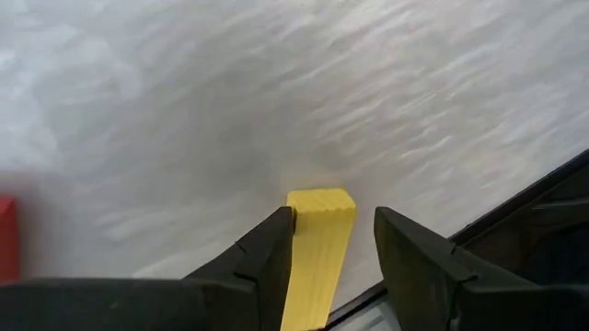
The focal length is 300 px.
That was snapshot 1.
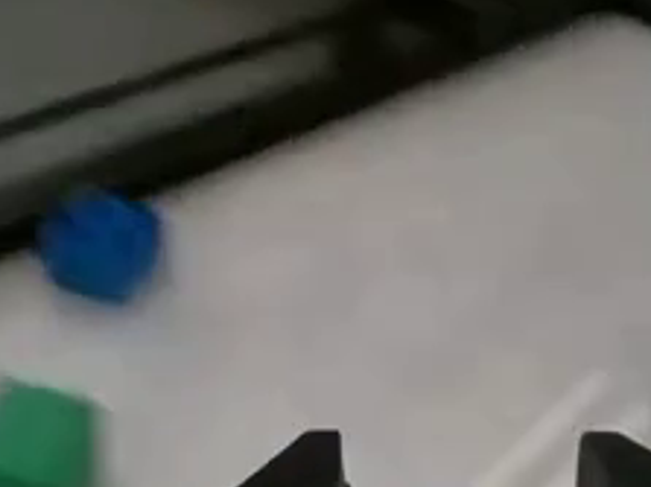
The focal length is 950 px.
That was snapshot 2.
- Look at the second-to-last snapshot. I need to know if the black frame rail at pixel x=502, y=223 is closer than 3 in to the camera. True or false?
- False
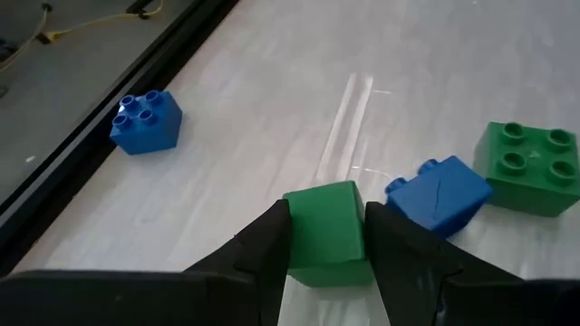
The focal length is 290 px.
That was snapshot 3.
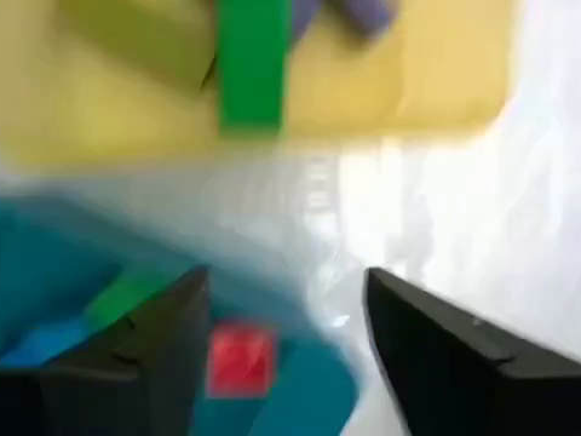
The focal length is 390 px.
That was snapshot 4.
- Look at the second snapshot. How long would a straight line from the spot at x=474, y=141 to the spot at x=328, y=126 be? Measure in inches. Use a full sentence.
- The straight-line distance between the spot at x=474, y=141 and the spot at x=328, y=126 is 2.8 in.
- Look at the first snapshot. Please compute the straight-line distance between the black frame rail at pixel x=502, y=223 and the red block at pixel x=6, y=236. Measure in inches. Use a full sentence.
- Taking depth into account, the black frame rail at pixel x=502, y=223 and the red block at pixel x=6, y=236 are 9.0 in apart.
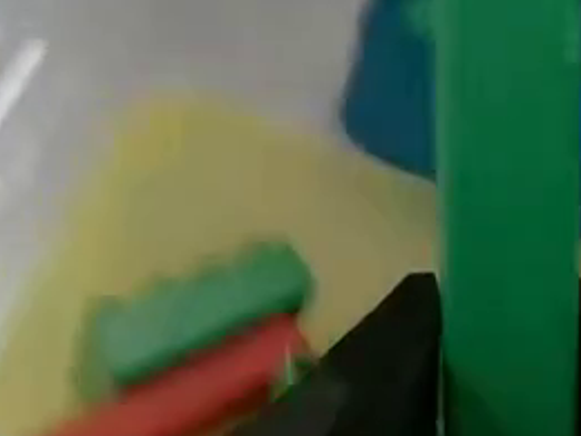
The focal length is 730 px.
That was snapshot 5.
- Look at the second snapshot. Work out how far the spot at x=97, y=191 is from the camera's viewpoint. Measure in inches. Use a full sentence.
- The distance between the lens and the spot at x=97, y=191 is 14.2 in.
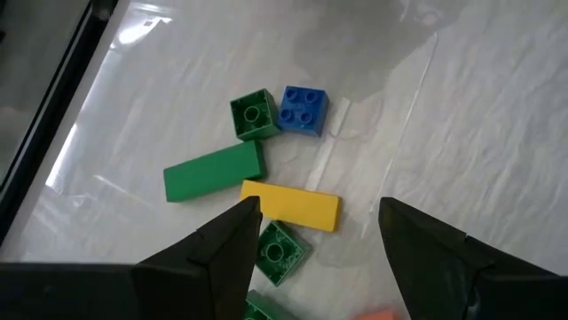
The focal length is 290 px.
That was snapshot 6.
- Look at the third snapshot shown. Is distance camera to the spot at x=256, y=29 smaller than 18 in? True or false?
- True
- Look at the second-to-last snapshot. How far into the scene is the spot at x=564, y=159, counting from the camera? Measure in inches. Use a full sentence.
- The distance between the lens and the spot at x=564, y=159 is 2.9 in.
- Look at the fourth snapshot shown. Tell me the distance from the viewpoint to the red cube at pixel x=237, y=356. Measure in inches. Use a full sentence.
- Measured from the camera, the red cube at pixel x=237, y=356 is 7.3 in away.
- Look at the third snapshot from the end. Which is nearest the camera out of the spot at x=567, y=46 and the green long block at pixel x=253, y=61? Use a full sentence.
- Looking at the spot at x=567, y=46 and the green long block at pixel x=253, y=61, the camera sits closer to the green long block at pixel x=253, y=61.
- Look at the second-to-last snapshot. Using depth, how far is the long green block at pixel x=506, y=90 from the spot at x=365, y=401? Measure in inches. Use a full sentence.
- The actual distance between the long green block at pixel x=506, y=90 and the spot at x=365, y=401 is close to 1.3 in.
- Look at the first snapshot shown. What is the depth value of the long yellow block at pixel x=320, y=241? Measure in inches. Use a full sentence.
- The scene depth at the long yellow block at pixel x=320, y=241 is 4.7 in.
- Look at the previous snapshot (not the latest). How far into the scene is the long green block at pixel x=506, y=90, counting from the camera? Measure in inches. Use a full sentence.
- The long green block at pixel x=506, y=90 sits 2.8 in from the camera.
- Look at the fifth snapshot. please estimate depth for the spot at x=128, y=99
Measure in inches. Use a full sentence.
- The range from the camera to the spot at x=128, y=99 is 11.3 in.
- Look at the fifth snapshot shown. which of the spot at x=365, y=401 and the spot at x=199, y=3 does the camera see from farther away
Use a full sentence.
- Depth comparison of the spot at x=365, y=401 and the spot at x=199, y=3: the farther is the spot at x=199, y=3.
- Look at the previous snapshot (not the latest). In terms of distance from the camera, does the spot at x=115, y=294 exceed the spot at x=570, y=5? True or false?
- True
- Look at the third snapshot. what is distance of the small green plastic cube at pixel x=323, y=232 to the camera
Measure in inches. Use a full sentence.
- The small green plastic cube at pixel x=323, y=232 appears at a camera distance of 3.9 in.
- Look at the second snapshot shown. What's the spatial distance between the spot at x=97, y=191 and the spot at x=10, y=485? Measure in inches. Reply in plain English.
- Straight-line distance, the spot at x=97, y=191 to the spot at x=10, y=485: 6.0 in.
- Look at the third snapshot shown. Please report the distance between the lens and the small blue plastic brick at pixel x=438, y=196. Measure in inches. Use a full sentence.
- The camera is separated from the small blue plastic brick at pixel x=438, y=196 by 4.0 in.
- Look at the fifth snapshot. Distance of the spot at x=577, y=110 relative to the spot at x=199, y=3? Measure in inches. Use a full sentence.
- The segment joining the spot at x=199, y=3 and the spot at x=577, y=110 has a length of 11.3 in.
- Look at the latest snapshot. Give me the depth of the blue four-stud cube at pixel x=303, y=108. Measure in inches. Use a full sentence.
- The depth of the blue four-stud cube at pixel x=303, y=108 is 8.5 in.
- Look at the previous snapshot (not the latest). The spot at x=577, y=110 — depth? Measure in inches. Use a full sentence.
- The depth of the spot at x=577, y=110 is 2.8 in.
